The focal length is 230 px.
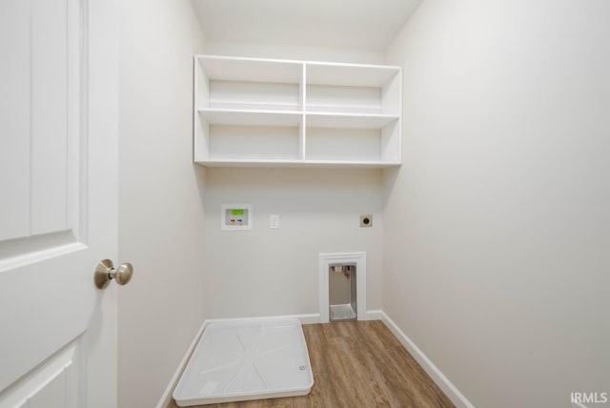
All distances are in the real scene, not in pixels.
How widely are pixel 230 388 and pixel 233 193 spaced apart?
1.39 m

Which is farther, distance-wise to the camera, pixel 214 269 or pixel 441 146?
pixel 214 269

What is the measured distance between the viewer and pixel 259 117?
1.82 meters

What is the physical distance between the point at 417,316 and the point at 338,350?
0.64m

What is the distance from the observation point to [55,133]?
1.57 ft

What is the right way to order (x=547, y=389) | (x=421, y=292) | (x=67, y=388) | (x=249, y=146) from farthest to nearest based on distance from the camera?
1. (x=249, y=146)
2. (x=421, y=292)
3. (x=547, y=389)
4. (x=67, y=388)

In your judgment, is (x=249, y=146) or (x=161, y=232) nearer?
(x=161, y=232)

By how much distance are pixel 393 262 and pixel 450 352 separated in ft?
2.53

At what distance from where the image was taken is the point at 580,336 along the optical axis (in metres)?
0.79

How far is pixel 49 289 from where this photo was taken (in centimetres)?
45

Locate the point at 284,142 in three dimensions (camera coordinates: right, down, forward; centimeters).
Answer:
(-18, -55, 207)

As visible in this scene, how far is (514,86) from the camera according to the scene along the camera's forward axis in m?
0.99

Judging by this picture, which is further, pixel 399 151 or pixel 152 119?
pixel 399 151

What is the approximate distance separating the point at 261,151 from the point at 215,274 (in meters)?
1.16

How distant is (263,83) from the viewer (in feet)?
6.68

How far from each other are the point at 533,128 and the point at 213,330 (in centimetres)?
240

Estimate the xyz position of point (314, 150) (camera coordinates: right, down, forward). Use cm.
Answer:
(8, -48, 210)

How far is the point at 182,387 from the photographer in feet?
4.61

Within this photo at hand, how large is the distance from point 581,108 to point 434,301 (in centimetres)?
120

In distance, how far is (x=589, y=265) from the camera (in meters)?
0.77

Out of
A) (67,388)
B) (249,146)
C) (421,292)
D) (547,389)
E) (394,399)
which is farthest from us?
(249,146)

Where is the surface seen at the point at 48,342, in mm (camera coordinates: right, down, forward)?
(-484, 261, 440)

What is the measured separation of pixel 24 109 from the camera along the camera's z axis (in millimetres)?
412
